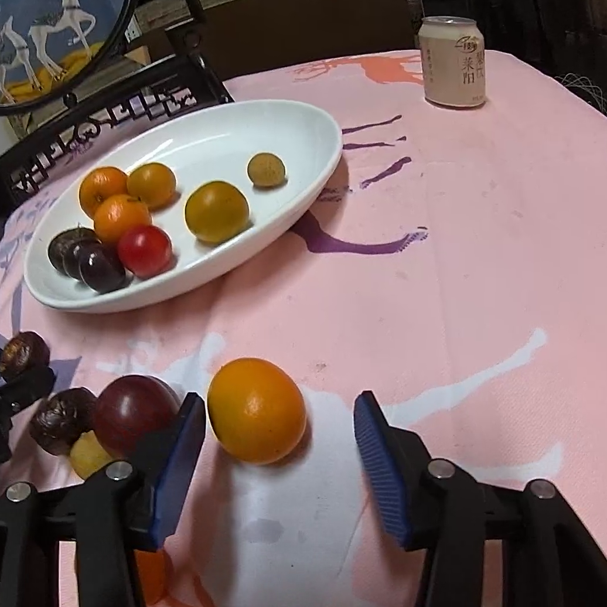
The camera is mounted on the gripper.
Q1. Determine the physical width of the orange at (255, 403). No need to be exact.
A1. approx. 3 cm

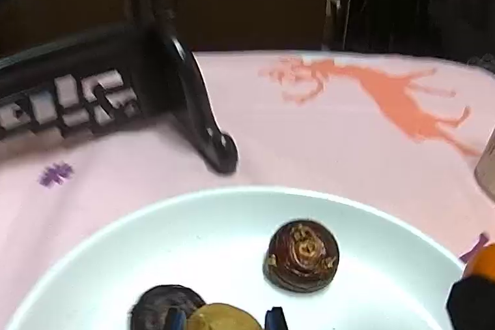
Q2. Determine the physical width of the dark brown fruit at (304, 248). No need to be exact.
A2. approx. 4 cm

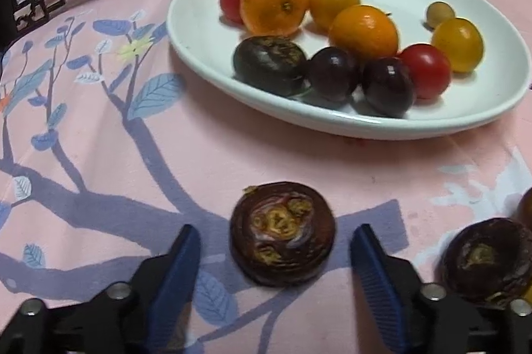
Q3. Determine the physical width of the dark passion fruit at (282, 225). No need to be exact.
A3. approx. 4 cm

